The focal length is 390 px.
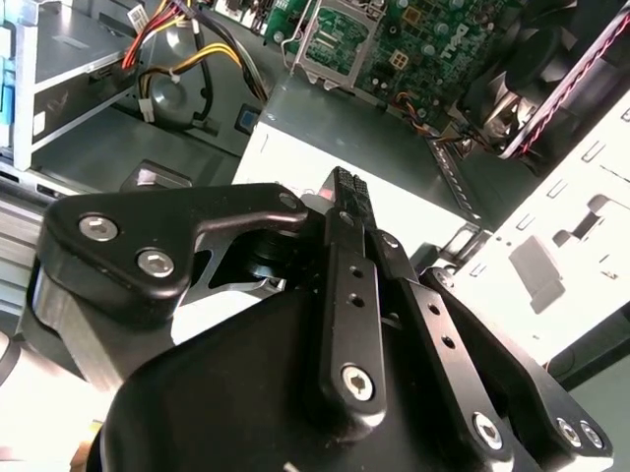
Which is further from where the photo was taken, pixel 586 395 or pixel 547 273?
pixel 586 395

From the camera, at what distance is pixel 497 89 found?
24.5 centimetres

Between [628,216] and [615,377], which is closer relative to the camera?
[628,216]

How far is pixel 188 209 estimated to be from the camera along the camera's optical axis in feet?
0.31

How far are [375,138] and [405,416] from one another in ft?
0.72

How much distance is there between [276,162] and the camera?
207mm

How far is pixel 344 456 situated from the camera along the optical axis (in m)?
0.06

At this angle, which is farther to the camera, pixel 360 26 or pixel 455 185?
pixel 360 26

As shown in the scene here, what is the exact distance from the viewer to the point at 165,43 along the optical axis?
31.3 cm

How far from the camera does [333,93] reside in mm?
301

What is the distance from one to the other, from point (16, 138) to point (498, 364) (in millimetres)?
237

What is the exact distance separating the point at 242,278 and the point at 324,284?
0.03 metres

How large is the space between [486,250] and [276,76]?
0.22 m

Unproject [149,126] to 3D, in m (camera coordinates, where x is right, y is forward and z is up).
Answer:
(-0.143, 0.338, 0.094)

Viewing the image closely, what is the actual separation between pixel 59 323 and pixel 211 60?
0.962ft

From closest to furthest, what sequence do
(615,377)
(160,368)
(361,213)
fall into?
(160,368), (361,213), (615,377)

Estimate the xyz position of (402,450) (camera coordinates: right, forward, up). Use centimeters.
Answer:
(1.5, 6.6, -3.7)

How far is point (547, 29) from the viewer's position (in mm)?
206

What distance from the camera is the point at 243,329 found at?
0.247 ft

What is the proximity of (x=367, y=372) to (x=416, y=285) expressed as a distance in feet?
0.14

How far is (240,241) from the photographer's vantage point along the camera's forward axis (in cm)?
11.1

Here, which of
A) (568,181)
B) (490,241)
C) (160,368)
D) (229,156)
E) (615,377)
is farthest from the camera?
(615,377)

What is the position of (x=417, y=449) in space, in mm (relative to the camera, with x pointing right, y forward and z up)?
(18, 67, -38)
